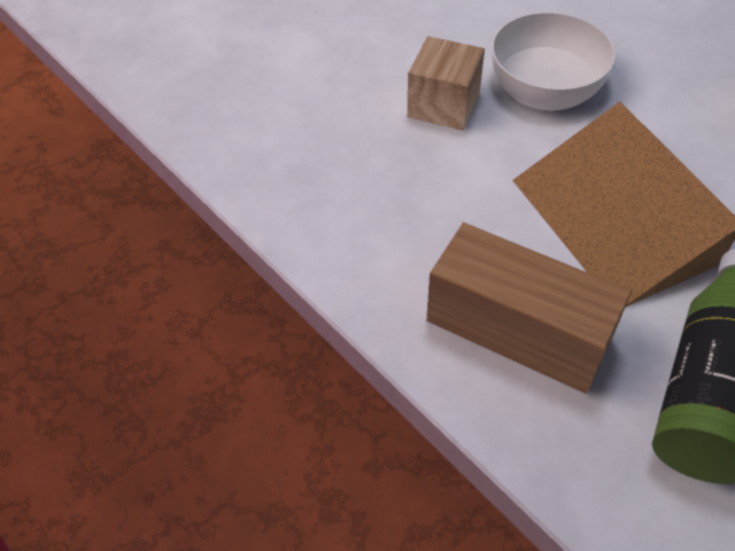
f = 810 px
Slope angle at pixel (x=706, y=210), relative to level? 26°
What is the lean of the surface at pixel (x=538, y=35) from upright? 23°
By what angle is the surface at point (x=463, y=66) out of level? 0°
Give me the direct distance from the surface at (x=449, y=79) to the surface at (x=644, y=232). 16.9 cm
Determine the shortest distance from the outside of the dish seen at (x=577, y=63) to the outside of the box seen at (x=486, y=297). 15.4 cm
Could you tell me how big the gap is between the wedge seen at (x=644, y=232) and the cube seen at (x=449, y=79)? 5.8 cm
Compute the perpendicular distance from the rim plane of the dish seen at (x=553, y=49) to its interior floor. 2.6 cm
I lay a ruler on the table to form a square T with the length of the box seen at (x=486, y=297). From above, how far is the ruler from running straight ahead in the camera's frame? 30°
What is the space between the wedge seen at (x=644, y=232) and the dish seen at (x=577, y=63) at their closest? 3.1 cm
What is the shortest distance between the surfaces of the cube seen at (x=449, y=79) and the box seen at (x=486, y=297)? 12.9 cm
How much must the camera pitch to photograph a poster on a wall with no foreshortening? 53°
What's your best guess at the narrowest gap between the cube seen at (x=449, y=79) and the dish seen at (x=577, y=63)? 0.9 cm
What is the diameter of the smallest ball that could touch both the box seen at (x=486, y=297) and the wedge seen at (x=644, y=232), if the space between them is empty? 2.1 cm
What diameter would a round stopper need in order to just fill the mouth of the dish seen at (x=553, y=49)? 8.8 cm
